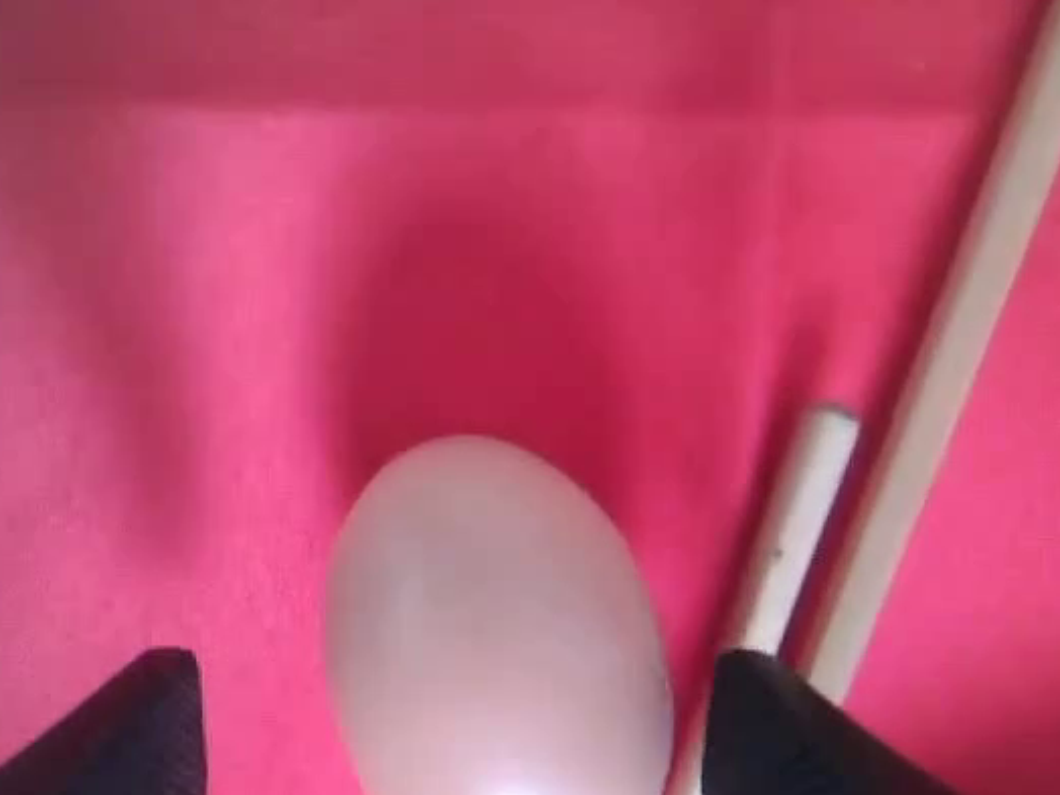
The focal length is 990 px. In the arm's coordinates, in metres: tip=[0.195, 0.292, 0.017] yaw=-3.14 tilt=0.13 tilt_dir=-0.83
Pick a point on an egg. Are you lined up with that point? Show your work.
Egg: pixel (494, 666)
Going straight down, the gripper lands at: (462, 724)
Offset right in the image ≈ 0.004 m
Offset up in the image ≈ 0.011 m
Image right, in the arm's axes = (cos(yaw), sin(yaw)) = (cos(-3.14), sin(-3.14)) = (-1.000, -0.002)
Image up, in the arm's axes = (-sin(yaw), cos(yaw)) = (0.002, -1.000)
Move = offset right * image right + offset up * image up = 0.004 * (-1.000, -0.002) + 0.011 * (0.002, -1.000) = (-0.004, -0.011) m
Target = tip + move = (0.195, 0.292) + (-0.004, -0.011) = (0.191, 0.281) m
Length of the move = sqrt((-0.004)^2 + (-0.011)^2) = 0.012 m
Lined up (within 0.02 m)? 0.012 < 0.02, so yes
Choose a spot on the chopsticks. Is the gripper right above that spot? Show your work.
Chopsticks: pixel (943, 401)
Going straight down, the gripper lands at: (462, 724)
Offset right in the image ≈ 0.061 m
Offset up in the image ≈ 0.037 m
Image right, in the arm's axes = (cos(yaw), sin(yaw)) = (cos(-3.14), sin(-3.14)) = (-1.000, -0.002)
Image up, in the arm's axes = (-sin(yaw), cos(yaw)) = (0.002, -1.000)
Move = offset right * image right + offset up * image up = 0.061 * (-1.000, -0.002) + 0.037 * (0.002, -1.000) = (-0.061, -0.037) m
Target = tip + move = (0.195, 0.292) + (-0.061, -0.037) = (0.134, 0.255) m
Length of the move = sqrt((-0.061)^2 + (-0.037)^2) = 0.071 m
Lined up (within 0.02 m)? 0.071 >= 0.02, so no
